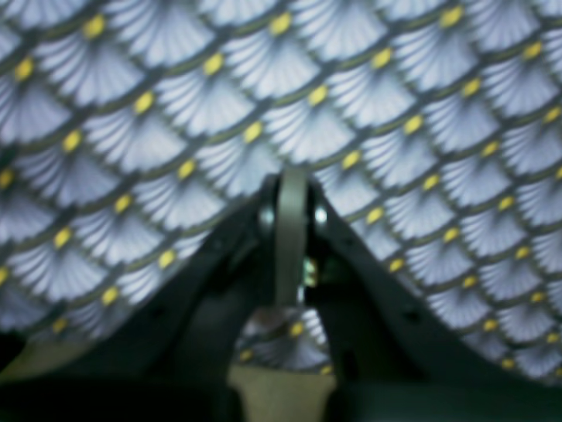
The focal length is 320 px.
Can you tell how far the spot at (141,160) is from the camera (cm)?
11.9 cm.
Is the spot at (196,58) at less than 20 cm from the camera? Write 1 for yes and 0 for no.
1
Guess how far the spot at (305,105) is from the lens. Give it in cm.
12.0 cm.
